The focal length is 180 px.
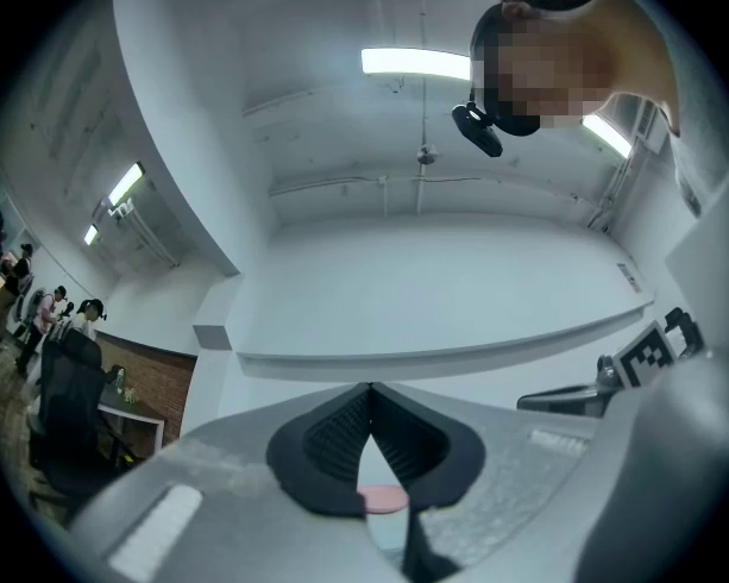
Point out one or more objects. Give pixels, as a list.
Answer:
- strip light [414,62]

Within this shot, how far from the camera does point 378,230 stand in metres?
1.794

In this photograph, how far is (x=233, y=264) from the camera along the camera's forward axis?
1.297 m

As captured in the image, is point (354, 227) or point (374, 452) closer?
point (374, 452)

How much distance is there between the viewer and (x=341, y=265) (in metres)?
1.536

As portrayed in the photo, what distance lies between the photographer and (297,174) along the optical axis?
1769 millimetres

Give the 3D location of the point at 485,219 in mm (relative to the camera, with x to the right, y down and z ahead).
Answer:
(1413, -839, 1768)

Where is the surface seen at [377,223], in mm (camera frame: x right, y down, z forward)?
(143, -747, 1873)

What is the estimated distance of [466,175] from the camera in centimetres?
153.2

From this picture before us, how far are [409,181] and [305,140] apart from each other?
1170 millimetres

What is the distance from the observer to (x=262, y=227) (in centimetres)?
167.5

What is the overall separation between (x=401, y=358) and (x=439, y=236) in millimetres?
1217

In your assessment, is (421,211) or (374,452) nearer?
(374,452)

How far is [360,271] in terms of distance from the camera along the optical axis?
4.826 ft

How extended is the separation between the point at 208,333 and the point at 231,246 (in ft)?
2.365

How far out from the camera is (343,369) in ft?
3.840

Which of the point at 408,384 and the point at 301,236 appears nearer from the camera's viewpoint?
the point at 408,384

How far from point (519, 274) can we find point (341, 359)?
1643 mm
